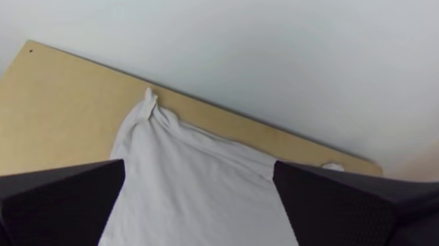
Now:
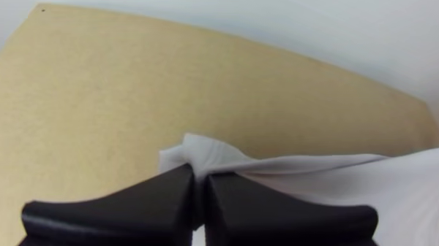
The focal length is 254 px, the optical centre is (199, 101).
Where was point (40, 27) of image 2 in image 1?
[27, 72]
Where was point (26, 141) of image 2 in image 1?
hidden
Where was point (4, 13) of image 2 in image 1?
out of view
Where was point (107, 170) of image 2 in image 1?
hidden
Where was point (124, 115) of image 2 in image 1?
hidden
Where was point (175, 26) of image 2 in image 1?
[148, 87]
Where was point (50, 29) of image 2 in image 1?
[35, 76]
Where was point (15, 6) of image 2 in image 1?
[6, 34]
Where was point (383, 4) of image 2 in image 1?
[354, 89]
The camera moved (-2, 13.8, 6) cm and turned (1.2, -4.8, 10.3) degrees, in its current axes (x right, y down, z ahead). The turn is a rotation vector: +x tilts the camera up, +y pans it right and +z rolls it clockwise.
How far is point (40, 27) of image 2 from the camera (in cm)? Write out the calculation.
In image 1: (27, 72)
Lens distortion: too large to triangulate
Depth ≈ 36.1 cm
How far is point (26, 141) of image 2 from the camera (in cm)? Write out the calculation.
In image 1: hidden, so can't triangulate
Depth ≈ 24.3 cm
